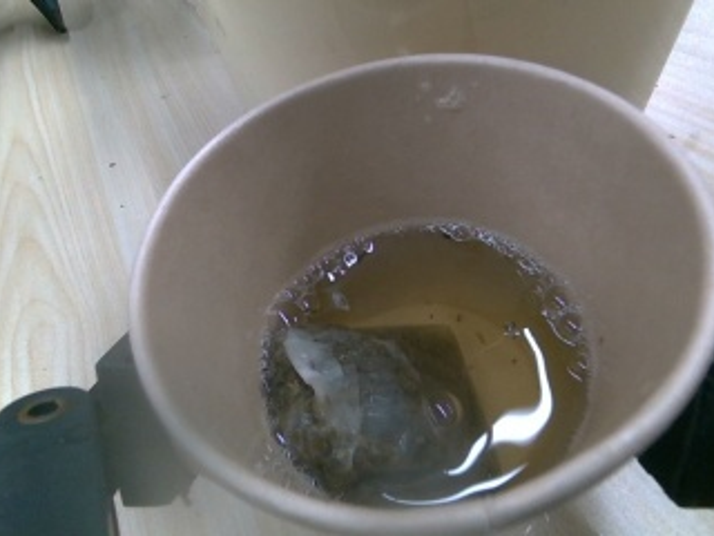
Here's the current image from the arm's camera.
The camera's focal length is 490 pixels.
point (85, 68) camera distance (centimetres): 29
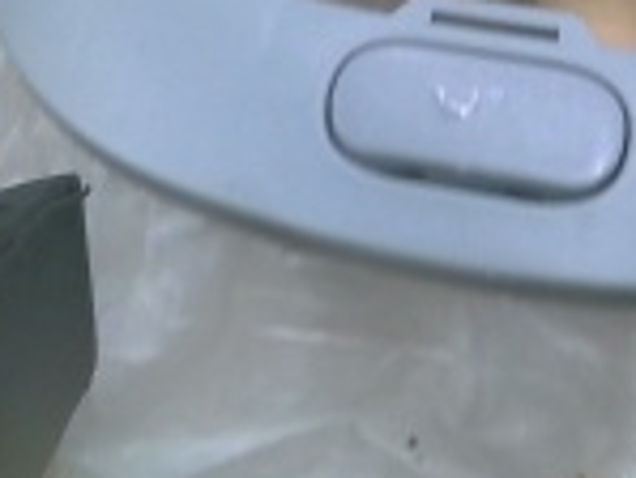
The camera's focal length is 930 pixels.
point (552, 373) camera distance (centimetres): 13
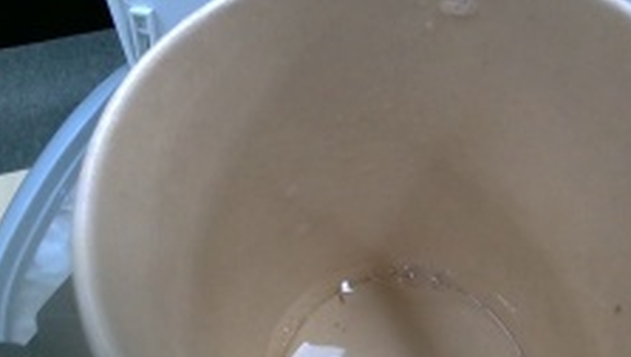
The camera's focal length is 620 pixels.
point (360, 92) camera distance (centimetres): 11
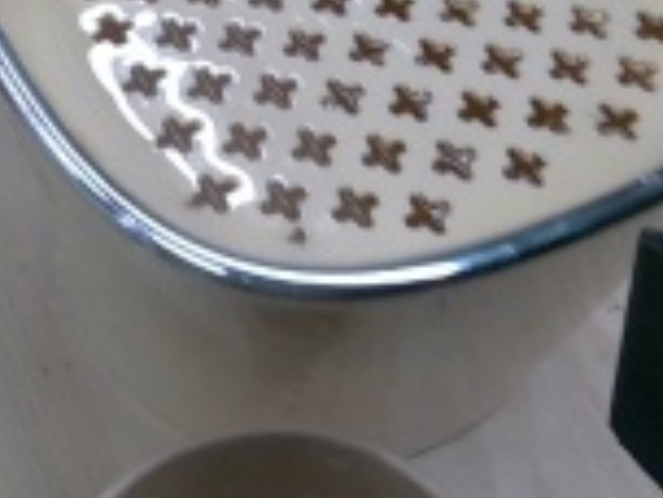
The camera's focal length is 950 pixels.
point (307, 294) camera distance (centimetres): 11
